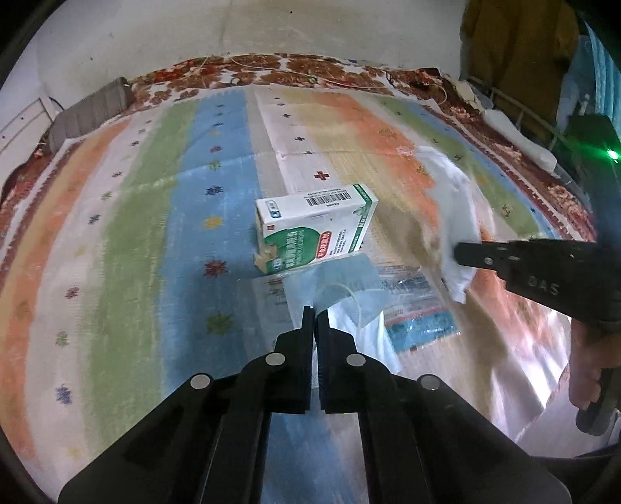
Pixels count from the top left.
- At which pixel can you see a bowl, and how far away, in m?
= Not found.
- Locate a tissue and estimate the distance from the camera (m).
= <452, 216>, 0.168m
- The red floral cloth at <271, 69> from the surface at <123, 221>, distance in m? Just the number.
= 0.749
- depth from camera for the surface at <349, 174>
Measure in m. Just the number.
= 0.318
- Locate the striped mat and estimate the distance from the camera (m).
= <155, 232>, 0.225m
